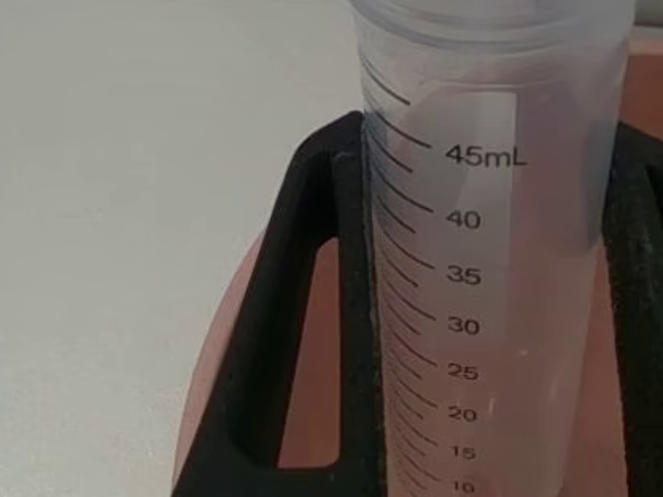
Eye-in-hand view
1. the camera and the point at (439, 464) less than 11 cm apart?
no
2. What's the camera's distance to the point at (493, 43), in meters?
0.098 m
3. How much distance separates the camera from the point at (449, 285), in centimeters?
12.0 cm
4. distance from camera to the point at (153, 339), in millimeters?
223 mm
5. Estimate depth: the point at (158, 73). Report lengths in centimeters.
24.8 cm
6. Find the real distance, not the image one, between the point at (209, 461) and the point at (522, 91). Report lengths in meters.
0.047 m
